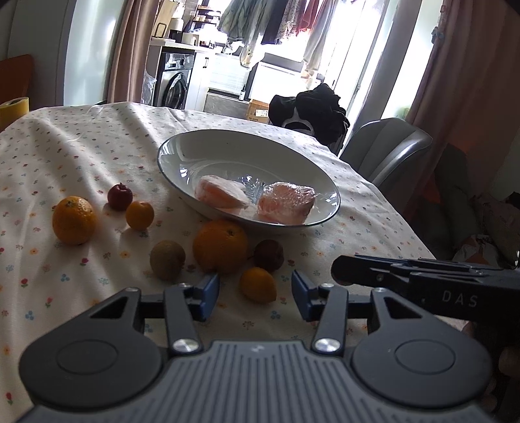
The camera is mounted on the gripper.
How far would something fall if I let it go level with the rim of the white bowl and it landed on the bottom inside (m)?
0.033
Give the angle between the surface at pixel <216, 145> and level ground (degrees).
39
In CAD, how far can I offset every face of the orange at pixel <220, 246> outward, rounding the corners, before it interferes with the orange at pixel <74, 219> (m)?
0.081
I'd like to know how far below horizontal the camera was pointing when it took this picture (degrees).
34
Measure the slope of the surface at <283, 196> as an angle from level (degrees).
38
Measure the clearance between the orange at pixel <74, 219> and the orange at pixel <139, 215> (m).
0.028
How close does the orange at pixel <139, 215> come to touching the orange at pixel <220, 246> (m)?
0.047
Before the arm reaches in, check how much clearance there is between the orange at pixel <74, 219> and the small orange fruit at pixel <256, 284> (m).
0.118
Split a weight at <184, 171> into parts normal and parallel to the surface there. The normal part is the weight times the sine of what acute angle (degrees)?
61
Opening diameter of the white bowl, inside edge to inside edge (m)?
0.194
